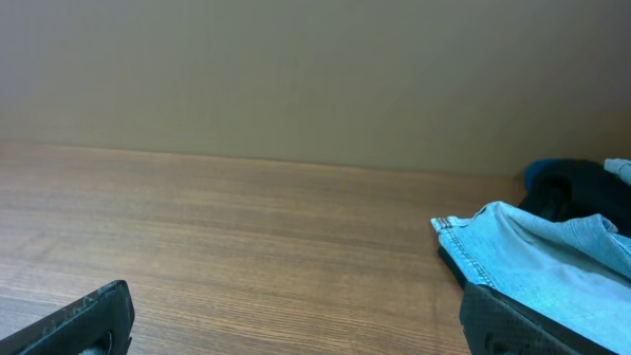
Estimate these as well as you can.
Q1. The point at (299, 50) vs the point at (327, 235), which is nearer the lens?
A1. The point at (327, 235)

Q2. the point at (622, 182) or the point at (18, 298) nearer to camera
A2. The point at (18, 298)

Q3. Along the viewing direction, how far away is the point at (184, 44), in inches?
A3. 22.3 inches

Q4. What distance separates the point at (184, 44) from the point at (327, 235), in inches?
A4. 15.8 inches

